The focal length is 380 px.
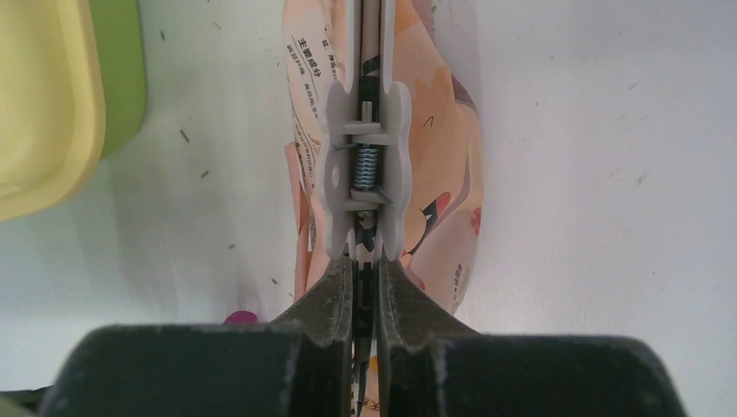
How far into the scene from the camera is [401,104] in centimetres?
10.4

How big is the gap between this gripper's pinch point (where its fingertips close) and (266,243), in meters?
0.164

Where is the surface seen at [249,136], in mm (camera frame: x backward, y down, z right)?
(-278, -53, -91)

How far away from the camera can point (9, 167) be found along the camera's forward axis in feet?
0.655

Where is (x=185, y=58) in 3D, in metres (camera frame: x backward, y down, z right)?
(-0.274, -0.111, -0.137)

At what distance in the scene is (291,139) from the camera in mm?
274

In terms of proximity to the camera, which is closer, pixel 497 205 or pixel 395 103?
pixel 395 103

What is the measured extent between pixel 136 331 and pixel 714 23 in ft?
1.065

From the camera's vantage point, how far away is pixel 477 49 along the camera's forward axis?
247 millimetres

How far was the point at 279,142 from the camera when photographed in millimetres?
276

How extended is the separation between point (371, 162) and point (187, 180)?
23.1 cm

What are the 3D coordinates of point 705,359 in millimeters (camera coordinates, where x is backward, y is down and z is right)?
(-263, 107, 236)

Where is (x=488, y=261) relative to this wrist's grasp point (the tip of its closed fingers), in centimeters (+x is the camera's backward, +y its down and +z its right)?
(-12.2, 2.2, 8.6)

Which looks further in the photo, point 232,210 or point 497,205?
point 232,210

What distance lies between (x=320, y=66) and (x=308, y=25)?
0.66 inches

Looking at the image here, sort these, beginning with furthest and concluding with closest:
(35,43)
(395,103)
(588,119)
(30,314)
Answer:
(30,314), (588,119), (35,43), (395,103)

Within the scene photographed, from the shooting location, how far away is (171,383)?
3.1cm

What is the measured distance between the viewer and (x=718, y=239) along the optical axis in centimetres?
24.8

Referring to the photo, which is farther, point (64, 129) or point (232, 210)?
point (232, 210)

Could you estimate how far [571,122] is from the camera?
0.247m

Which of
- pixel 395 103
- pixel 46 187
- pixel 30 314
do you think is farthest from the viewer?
pixel 30 314

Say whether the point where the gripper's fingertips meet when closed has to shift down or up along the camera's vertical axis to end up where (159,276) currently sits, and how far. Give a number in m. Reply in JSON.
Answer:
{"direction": "down", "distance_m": 0.040}

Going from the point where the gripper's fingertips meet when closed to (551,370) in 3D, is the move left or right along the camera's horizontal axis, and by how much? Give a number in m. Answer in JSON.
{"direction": "right", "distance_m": 0.017}

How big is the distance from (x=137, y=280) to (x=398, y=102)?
0.306 meters

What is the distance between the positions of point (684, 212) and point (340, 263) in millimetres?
256

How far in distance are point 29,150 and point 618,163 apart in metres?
0.350

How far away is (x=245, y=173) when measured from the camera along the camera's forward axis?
0.284m
